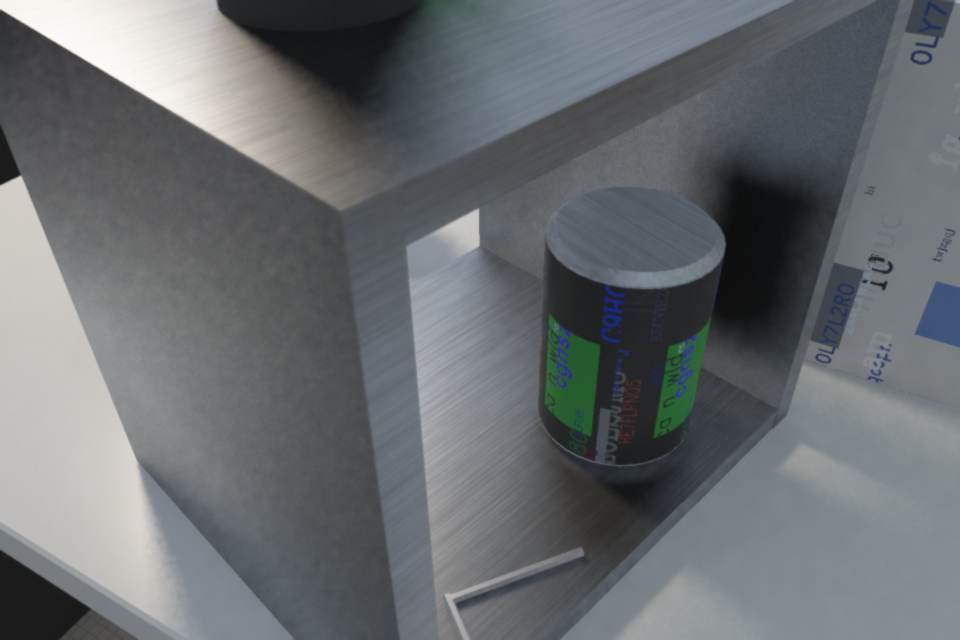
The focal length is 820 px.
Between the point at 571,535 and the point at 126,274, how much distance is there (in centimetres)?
20.6

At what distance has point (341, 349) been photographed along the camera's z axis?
17.1 centimetres

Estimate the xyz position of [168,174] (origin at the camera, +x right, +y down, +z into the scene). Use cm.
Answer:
(-7.5, -3.5, 19.8)

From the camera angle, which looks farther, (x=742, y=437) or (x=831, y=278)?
(x=831, y=278)

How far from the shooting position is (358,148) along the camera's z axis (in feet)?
0.541

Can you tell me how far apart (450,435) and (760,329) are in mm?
158

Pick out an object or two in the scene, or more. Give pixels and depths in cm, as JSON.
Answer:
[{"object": "can", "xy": [625, 321], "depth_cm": 32.6}]

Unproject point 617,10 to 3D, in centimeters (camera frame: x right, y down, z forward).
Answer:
(3.8, -8.6, 22.8)

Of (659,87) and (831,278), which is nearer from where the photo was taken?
(659,87)

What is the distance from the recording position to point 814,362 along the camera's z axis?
18.01 inches

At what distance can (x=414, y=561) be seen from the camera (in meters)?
0.218

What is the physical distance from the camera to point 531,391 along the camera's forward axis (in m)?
0.424

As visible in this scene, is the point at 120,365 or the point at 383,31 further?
the point at 120,365

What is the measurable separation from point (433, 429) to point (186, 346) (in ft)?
0.560

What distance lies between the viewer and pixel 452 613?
1.054ft

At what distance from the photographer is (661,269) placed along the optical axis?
317mm

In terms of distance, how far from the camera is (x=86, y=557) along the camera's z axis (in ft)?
1.197

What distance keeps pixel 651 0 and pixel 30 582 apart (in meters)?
1.027
